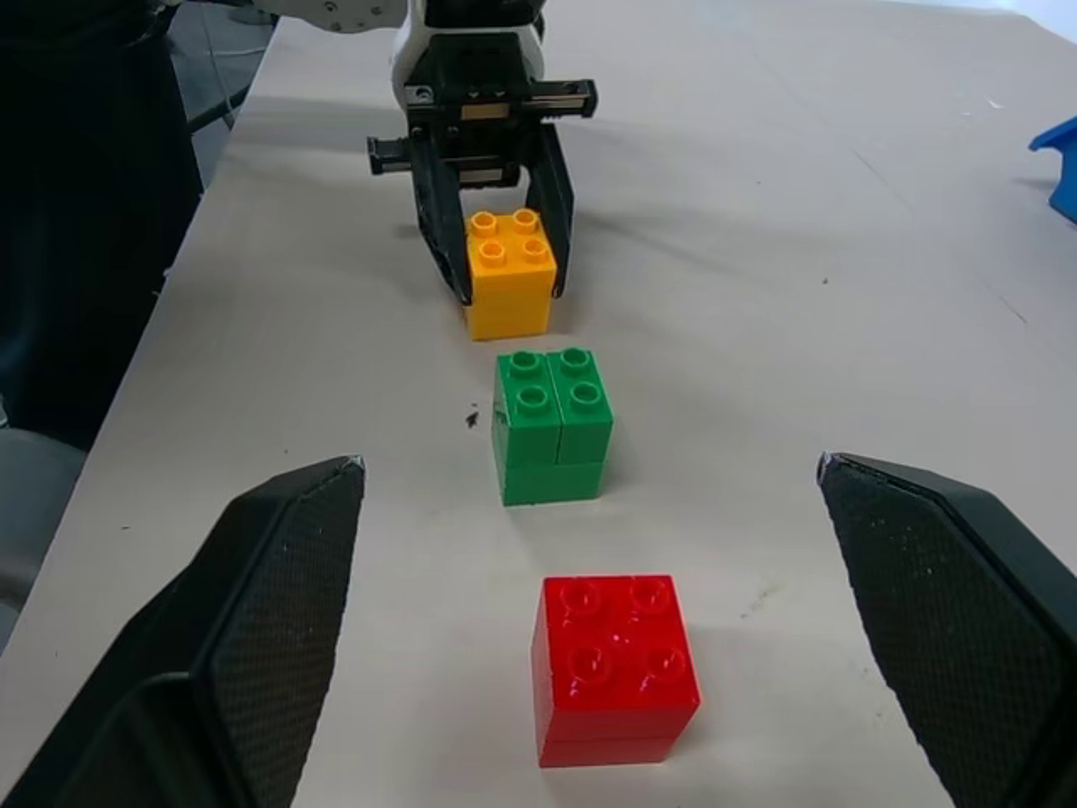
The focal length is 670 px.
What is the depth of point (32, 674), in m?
0.165
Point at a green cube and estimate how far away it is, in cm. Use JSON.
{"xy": [574, 369], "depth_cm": 20.2}
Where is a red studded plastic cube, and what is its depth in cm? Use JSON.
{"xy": [611, 657], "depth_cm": 14.5}
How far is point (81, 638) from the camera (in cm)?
17.2
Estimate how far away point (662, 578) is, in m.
0.159
